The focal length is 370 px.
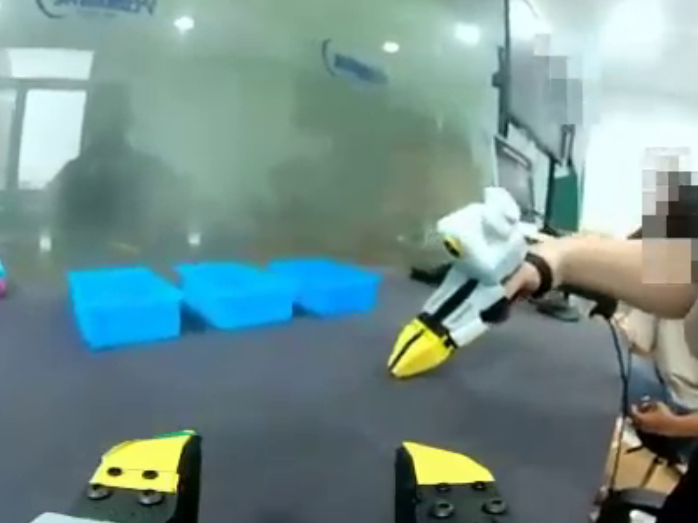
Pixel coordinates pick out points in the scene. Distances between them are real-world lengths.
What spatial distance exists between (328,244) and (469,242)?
60.2cm

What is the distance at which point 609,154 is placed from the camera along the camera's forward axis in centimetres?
217.7

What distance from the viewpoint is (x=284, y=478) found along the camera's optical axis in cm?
20.1

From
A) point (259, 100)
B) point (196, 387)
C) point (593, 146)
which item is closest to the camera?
point (196, 387)

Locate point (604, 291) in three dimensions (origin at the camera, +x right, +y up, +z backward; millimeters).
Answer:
(285, -27, -339)

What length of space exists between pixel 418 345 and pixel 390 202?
2.417 feet

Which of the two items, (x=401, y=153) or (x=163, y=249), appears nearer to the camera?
(x=163, y=249)

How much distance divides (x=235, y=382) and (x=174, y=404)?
66 mm

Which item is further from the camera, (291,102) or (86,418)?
(291,102)

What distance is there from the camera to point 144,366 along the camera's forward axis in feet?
1.006

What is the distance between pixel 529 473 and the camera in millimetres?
221

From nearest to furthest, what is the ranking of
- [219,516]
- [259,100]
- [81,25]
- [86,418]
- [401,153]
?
[219,516]
[86,418]
[81,25]
[259,100]
[401,153]

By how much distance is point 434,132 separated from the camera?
113.9 cm

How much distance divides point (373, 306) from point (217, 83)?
51.8 centimetres

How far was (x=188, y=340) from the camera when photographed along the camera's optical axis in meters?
0.384

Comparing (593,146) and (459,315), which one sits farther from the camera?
(593,146)

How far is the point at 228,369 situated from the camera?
0.333 meters

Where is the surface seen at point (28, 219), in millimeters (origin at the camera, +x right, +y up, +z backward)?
(-520, 82, -440)

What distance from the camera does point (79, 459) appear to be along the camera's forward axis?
164mm

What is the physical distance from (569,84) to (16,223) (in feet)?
5.508

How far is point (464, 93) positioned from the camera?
1.232 metres

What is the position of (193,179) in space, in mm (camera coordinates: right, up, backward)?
(-290, 160, -647)

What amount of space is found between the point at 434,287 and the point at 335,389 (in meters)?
0.564
